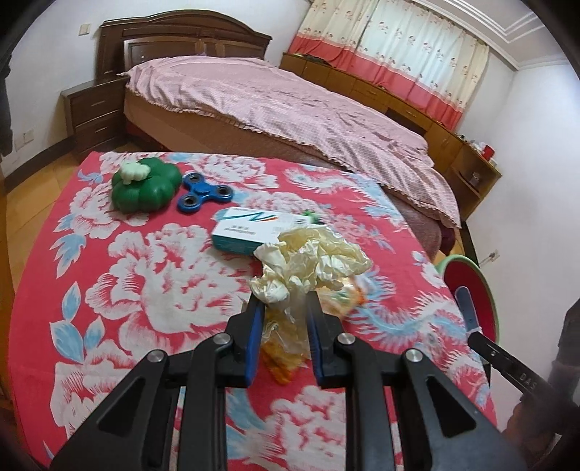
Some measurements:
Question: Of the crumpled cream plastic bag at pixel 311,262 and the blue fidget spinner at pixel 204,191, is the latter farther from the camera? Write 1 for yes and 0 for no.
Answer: 1

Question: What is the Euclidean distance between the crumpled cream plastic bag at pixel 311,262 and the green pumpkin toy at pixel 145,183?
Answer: About 8.1 inches.

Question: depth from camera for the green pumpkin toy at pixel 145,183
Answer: About 8.1 inches.

